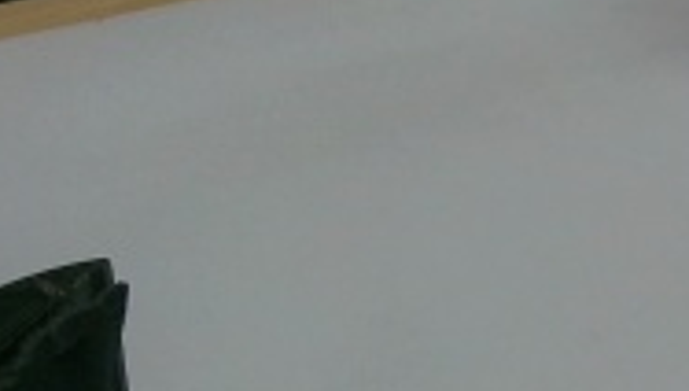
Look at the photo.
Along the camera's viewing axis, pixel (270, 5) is 41.3 centimeters out.
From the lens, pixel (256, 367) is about 21.9 centimeters away.
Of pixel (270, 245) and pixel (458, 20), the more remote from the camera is pixel (458, 20).
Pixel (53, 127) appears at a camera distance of 32.9 centimeters.
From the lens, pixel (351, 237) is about 26.0 centimeters away.
